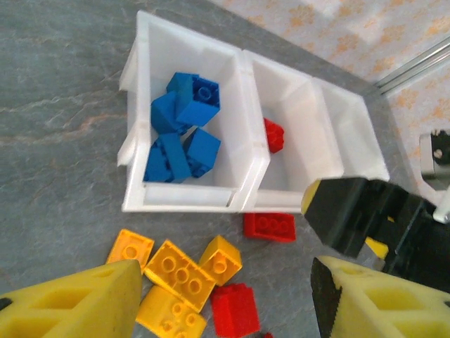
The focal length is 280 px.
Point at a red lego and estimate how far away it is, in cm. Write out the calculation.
Pixel: (235, 313)
Edges: (213, 315), (255, 307)
Span in the image = sqrt((255 - 213)^2 + (315 - 307)^2) = 43 px
Real span: about 4.2 cm
Depth = focal length * real span / span in the image = 280 * 4.2 / 43 = 27.3 cm
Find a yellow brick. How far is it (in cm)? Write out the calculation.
Pixel: (221, 260)
Edges: (207, 246), (235, 274)
Span in the image = sqrt((235 - 207)^2 + (274 - 246)^2) = 40 px
Real span: about 3.9 cm
Depth = focal length * real span / span in the image = 280 * 3.9 / 40 = 27.3 cm
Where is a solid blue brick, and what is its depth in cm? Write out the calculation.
Pixel: (200, 147)
Edges: (183, 144), (214, 162)
Span in the image = sqrt((214 - 183)^2 + (162 - 144)^2) = 36 px
Real span: about 3.9 cm
Depth = focal length * real span / span in the image = 280 * 3.9 / 36 = 30.3 cm
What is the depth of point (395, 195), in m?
0.20
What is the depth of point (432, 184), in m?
0.22
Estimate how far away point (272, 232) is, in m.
0.33
